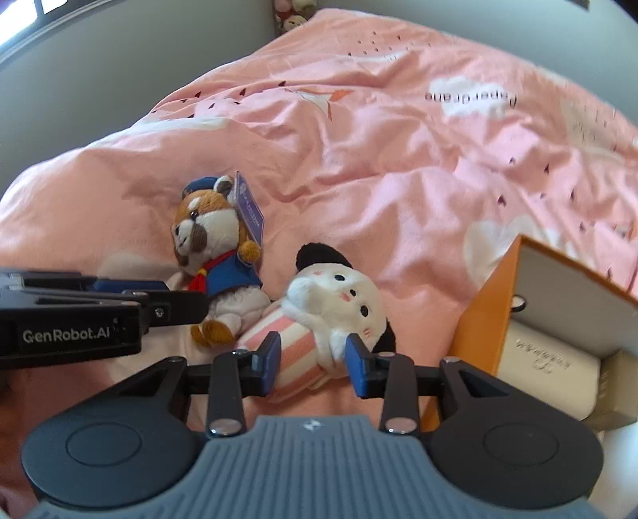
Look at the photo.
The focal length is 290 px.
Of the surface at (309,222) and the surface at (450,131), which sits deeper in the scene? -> The surface at (450,131).
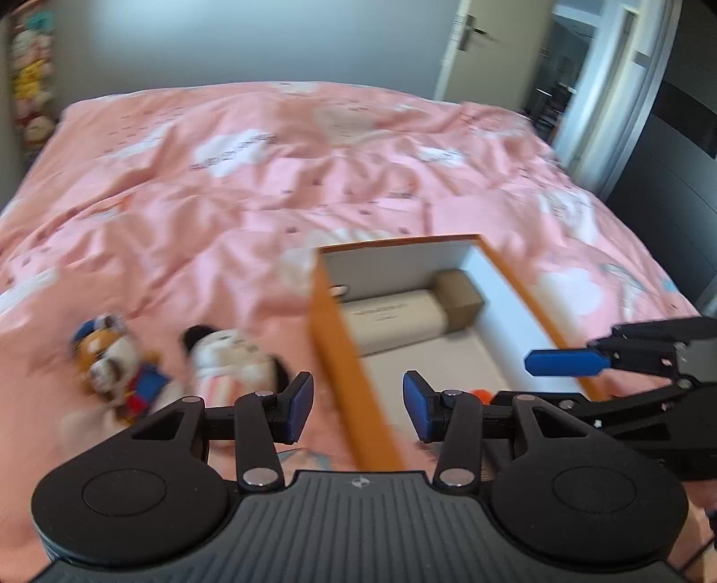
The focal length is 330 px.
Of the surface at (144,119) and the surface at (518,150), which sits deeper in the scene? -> The surface at (518,150).
